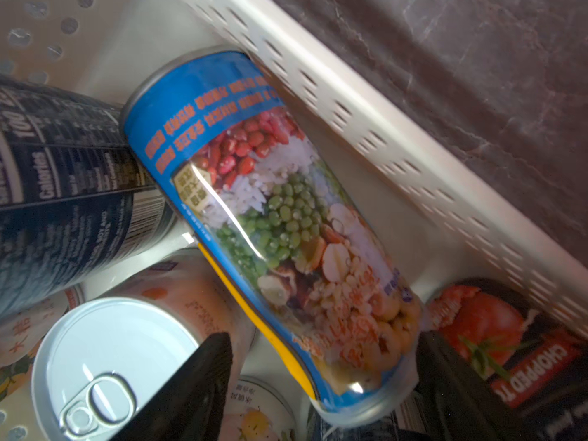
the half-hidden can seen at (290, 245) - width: 59 mm
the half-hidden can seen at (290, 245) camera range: 100 mm
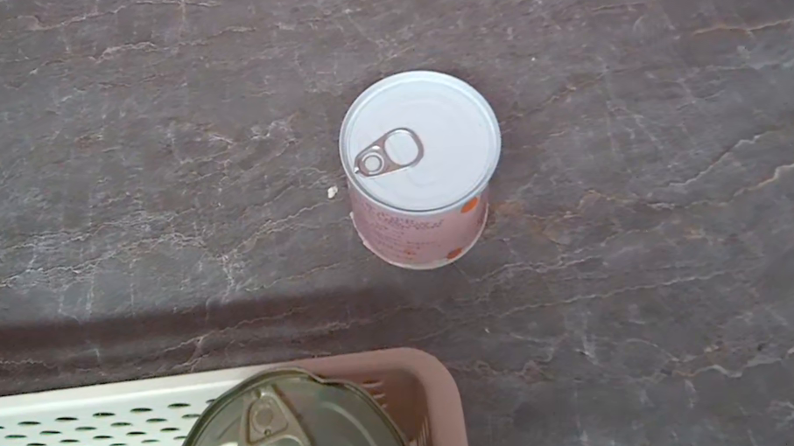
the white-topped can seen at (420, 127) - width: 70 mm
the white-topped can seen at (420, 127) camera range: 282 mm
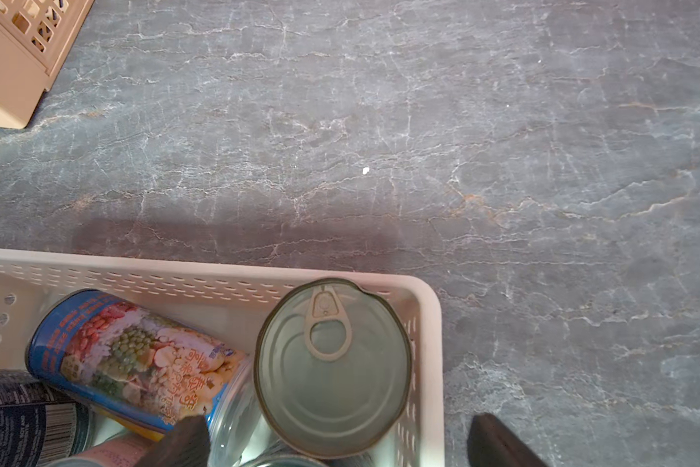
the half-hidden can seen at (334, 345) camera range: 155 mm
